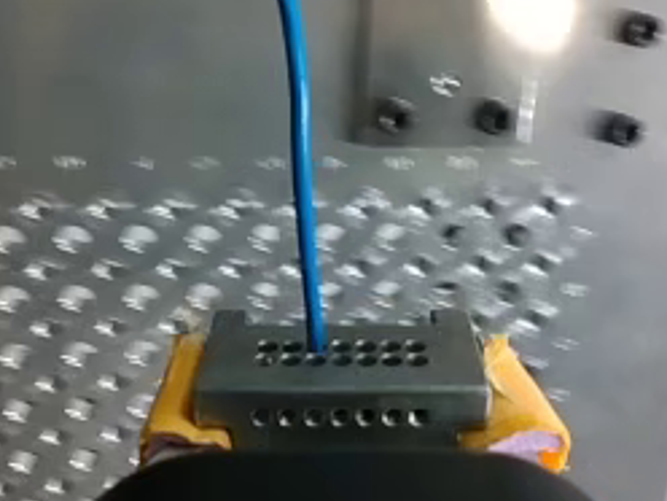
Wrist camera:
Is the spot at pixel <162, 136> in excess of 52 cm from the lens?
no
The spot at pixel <36, 378> to the spot at pixel <162, 136>, how far?
In the real scene, the spot at pixel <36, 378> and the spot at pixel <162, 136> are separated by 9.3 cm, point to point.
What distance is the spot at pixel <633, 216> from the camera at?
From where the picture was taken, the spot at pixel <633, 216> is about 26.4 cm away.
